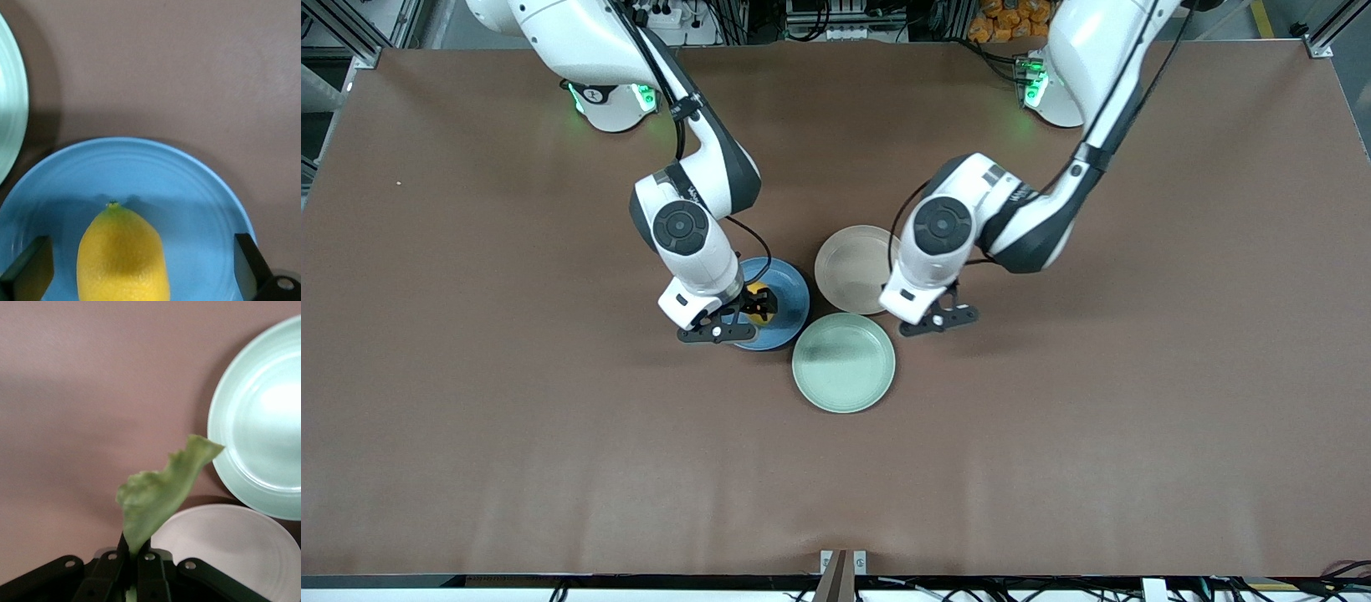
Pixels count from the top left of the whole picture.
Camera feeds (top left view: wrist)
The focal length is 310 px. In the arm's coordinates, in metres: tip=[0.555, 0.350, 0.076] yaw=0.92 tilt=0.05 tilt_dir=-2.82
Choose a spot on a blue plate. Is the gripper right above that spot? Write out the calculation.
Blue plate: pixel (170, 173)
Where the gripper would land: (153, 197)
Error right in the picture ≈ 0.013 m
Error up in the picture ≈ 0.020 m
Picture right, in the arm's axes = (cos(yaw), sin(yaw)) = (cos(0.92), sin(0.92)) = (0.606, 0.796)
Picture up, in the arm's axes = (-sin(yaw), cos(yaw)) = (-0.796, 0.606)
Move = error right × picture right + error up × picture up = 0.013 × (0.606, 0.796) + 0.020 × (-0.796, 0.606) = (-0.008, 0.022) m
Goal = tip + move = (0.555, 0.350) + (-0.008, 0.022) = (0.547, 0.372) m
Distance to move = √((-0.008)² + 0.022²) = 0.023 m
Lined up (within 0.02 m)? 0.023 ≥ 0.02, so no
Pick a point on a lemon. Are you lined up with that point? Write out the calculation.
Lemon: pixel (123, 262)
Where the gripper would land: (153, 197)
Error right in the picture ≈ -0.015 m
Error up in the picture ≈ -0.023 m
Picture right, in the arm's axes = (cos(yaw), sin(yaw)) = (cos(0.92), sin(0.92)) = (0.606, 0.796)
Picture up, in the arm's axes = (-sin(yaw), cos(yaw)) = (-0.796, 0.606)
Move = error right × picture right + error up × picture up = -0.015 × (0.606, 0.796) + (-0.023) × (-0.796, 0.606) = (0.009, -0.026) m
Goal = tip + move = (0.555, 0.350) + (0.009, -0.026) = (0.564, 0.324) m
Distance to move = √(0.009² + (-0.026)²) = 0.028 m
Lined up (within 0.02 m)? 0.028 ≥ 0.02, so no
